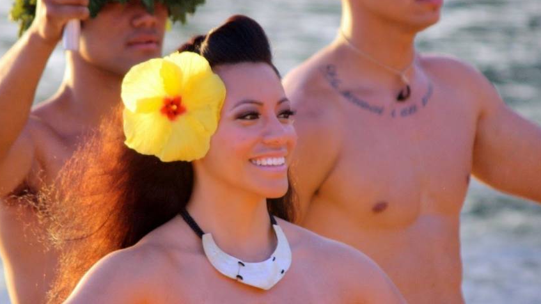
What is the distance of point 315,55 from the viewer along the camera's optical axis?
10.4m

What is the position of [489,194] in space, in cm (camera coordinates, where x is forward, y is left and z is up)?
(2290, -174, -34)

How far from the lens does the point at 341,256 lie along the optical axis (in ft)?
23.9

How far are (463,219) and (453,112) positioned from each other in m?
11.4

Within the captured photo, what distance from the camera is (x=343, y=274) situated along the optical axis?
722 centimetres

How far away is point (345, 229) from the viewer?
984cm

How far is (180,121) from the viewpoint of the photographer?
22.7 feet

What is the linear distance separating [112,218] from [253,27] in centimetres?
60

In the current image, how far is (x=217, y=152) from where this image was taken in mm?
7058

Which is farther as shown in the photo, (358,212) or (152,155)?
(358,212)

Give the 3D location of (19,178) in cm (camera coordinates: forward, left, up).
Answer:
(908, 79, -8)

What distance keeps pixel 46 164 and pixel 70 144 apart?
195 millimetres

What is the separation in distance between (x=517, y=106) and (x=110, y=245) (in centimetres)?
1821

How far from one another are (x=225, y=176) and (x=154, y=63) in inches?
13.0

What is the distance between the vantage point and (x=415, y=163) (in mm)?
10142

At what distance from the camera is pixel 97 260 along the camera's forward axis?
7253 millimetres

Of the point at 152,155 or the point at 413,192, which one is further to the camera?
the point at 413,192

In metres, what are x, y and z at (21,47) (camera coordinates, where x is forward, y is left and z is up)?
(8.43, 0.73, 0.30)

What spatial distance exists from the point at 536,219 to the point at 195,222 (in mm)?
15043

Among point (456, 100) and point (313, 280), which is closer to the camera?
point (313, 280)

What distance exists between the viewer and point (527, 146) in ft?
34.8
